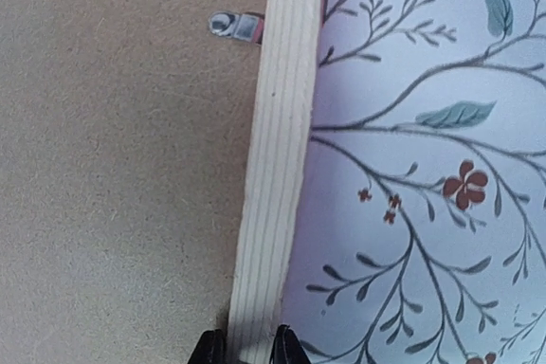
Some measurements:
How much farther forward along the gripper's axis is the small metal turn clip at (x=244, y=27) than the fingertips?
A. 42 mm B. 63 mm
A.

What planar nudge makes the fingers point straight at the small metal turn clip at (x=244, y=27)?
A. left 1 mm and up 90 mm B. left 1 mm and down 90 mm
A.

